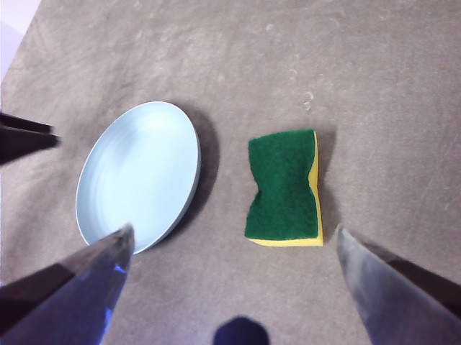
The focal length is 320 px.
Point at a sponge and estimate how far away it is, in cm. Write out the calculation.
Pixel: (284, 218)
Opposite edges: (277, 133), (284, 246)
Size in the image = sqrt((284 - 277)^2 + (246 - 133)^2) = 113 px
Actual size ≈ 10.2 cm
Depth = focal length * actual size / size in the image = 320 * 10.2 / 113 = 28.9 cm
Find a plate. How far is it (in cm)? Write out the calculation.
Pixel: (138, 180)
Opposite edges: (127, 223), (158, 101)
Size in the image = sqrt((158 - 127)^2 + (223 - 101)^2) = 126 px
Actual size ≈ 16.0 cm
Depth = focal length * actual size / size in the image = 320 * 16.0 / 126 = 40.6 cm
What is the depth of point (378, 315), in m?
0.091
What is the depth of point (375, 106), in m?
0.301
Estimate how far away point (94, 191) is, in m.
0.450
